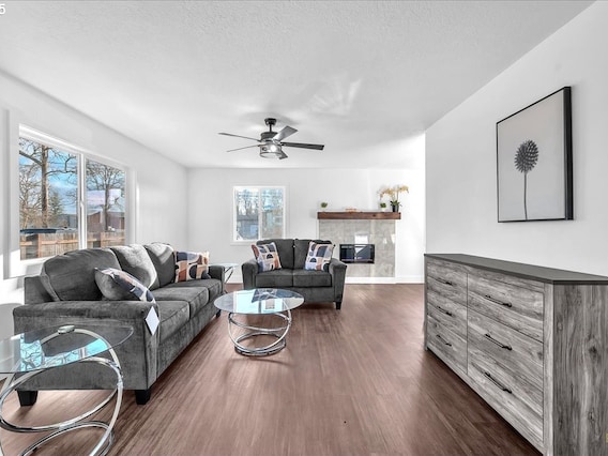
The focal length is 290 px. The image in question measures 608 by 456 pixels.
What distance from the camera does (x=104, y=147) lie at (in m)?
3.67

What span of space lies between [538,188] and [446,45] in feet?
3.90

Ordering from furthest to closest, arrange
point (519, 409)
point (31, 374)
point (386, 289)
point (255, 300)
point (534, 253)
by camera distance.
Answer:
point (386, 289) > point (255, 300) > point (534, 253) > point (519, 409) > point (31, 374)

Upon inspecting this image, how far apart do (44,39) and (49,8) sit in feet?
1.26

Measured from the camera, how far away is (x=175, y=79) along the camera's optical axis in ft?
8.18

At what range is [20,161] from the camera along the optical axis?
8.80ft

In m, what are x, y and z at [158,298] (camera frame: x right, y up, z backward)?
(-1.43, -0.69, -2.82)

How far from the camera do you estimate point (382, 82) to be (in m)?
2.60

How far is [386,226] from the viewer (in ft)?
20.8

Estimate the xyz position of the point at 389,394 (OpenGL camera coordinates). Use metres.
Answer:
(0.62, -1.21, -2.12)

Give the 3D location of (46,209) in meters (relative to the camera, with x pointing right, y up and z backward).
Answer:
(-2.68, 0.20, -2.97)

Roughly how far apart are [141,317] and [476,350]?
232cm

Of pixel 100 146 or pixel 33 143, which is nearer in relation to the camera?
pixel 33 143

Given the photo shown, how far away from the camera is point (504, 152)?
237 cm

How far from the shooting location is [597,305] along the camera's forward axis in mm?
1473

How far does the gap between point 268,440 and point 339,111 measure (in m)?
3.03

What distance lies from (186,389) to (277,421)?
0.79 m

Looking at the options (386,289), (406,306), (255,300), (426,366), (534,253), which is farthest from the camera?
(386,289)

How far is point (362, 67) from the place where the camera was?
7.67 ft

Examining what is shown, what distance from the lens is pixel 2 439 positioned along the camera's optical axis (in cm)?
163

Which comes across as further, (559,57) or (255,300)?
(255,300)

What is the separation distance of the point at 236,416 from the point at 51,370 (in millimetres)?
1315

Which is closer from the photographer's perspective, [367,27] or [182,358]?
[367,27]
